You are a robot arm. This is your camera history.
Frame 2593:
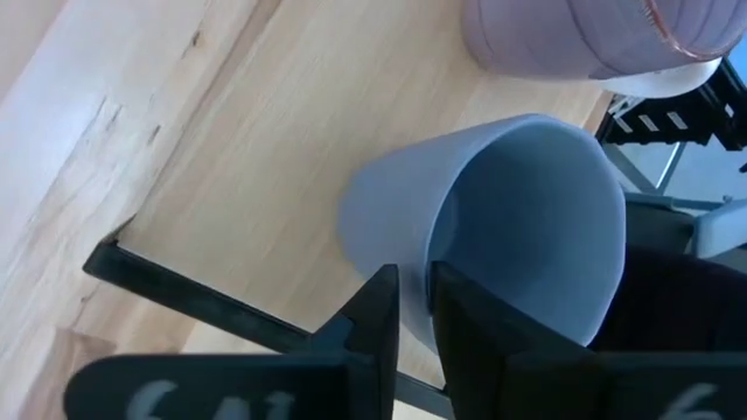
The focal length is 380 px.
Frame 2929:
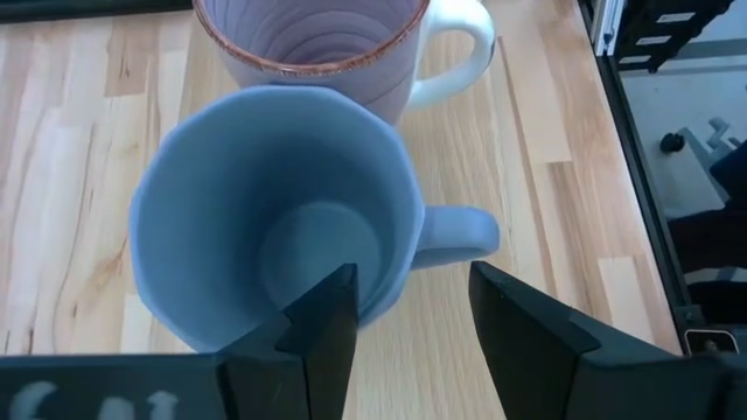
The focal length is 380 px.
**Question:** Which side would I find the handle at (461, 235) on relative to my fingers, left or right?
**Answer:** Right.

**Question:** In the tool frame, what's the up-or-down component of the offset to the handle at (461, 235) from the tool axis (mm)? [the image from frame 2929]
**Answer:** 8 millimeters up.

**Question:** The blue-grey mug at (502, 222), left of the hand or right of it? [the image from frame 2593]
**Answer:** Right.

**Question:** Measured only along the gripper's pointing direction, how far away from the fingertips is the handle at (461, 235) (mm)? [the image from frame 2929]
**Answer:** About 14 millimeters.

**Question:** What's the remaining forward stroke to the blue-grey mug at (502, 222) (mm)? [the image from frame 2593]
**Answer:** About 60 millimeters.

